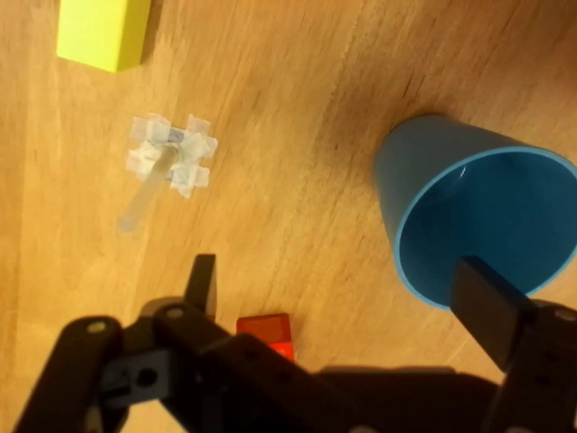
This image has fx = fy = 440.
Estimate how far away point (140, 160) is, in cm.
25.2
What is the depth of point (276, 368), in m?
0.088
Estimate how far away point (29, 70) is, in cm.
22.9
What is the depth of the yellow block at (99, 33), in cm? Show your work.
Actual size ≈ 3.8 cm
Edges: (58, 30), (144, 37)
Apparent size = sqrt((144 - 58)^2 + (37 - 30)^2) = 86 px
Depth = focal length * actual size / apparent size = 440 * 3.8 / 86 = 19.4 cm
